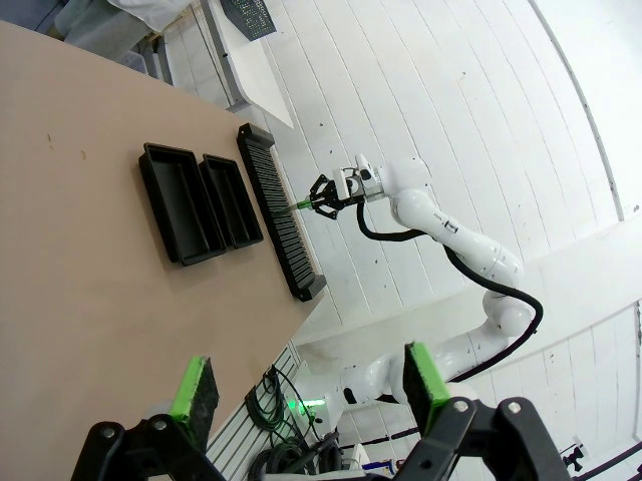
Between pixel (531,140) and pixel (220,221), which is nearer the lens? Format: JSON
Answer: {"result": "pixel (220,221)"}
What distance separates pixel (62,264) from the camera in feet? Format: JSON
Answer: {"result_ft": 1.0}
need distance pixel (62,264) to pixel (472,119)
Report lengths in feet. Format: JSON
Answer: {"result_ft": 6.7}
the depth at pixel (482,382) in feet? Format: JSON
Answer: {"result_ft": 6.3}
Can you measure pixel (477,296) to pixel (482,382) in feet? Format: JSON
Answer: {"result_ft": 1.8}
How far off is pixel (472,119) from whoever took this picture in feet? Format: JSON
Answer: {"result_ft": 6.0}
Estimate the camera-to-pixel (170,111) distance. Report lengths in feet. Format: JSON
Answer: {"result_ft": 2.0}
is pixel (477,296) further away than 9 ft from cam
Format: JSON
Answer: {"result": false}
